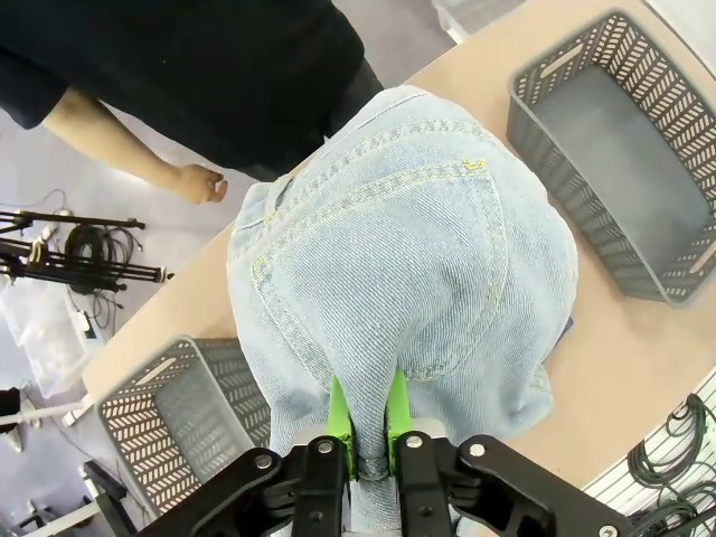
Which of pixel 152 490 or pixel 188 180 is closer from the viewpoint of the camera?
pixel 152 490

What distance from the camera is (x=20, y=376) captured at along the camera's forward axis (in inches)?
72.71

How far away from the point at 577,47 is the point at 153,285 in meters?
1.685

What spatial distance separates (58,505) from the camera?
169.7 centimetres

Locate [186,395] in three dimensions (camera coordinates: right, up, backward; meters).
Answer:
(-0.257, -0.187, -0.553)

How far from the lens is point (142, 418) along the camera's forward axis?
0.524 meters

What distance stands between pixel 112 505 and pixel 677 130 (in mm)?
2412

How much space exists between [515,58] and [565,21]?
0.120 meters

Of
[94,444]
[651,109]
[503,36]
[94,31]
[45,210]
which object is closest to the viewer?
[94,31]

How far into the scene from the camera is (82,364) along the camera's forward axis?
151.6 cm

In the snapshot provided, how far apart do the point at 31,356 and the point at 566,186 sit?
2354 millimetres

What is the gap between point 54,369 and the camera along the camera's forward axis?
166.4 cm

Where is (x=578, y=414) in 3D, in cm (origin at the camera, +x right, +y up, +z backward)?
(28.4, -18.3, -44.0)

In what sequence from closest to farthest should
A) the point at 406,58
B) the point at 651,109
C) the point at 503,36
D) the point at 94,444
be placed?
the point at 651,109, the point at 503,36, the point at 406,58, the point at 94,444

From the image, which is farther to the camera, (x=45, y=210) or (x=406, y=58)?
(x=45, y=210)

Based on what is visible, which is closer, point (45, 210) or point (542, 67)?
point (542, 67)

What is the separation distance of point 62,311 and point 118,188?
682 millimetres

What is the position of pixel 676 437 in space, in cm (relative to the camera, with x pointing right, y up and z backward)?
(56.8, -29.6, -51.0)

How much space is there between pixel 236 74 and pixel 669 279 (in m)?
0.612

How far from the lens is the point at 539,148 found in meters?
0.397

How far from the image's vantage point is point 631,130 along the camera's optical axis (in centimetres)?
43.9

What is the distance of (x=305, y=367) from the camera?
140 millimetres

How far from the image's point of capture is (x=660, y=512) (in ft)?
1.559
